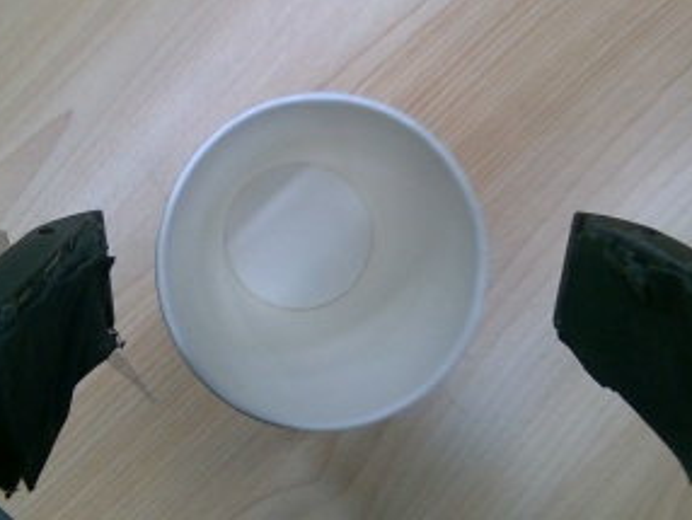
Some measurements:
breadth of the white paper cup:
7 centimeters.
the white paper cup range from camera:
19 centimeters.
